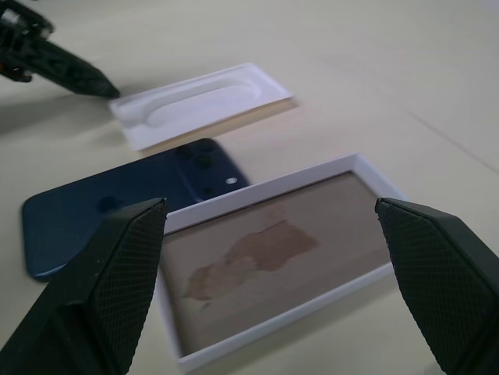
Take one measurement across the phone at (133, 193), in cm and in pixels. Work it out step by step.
Actual size: about 15.4 cm
Edges: (24, 245), (224, 151)
Apparent size = sqrt((224 - 24)^2 + (245 - 151)^2) = 221 px
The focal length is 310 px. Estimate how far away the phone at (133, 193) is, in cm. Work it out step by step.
Distance from the camera = focal length * actual size / apparent size = 310 * 15.4 / 221 = 21.6 cm
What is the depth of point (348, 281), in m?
0.17
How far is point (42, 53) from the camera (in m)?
0.26
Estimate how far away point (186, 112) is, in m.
0.30
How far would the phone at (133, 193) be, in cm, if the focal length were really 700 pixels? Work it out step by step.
Distance from the camera = focal length * actual size / apparent size = 700 * 15.4 / 221 = 48.8 cm
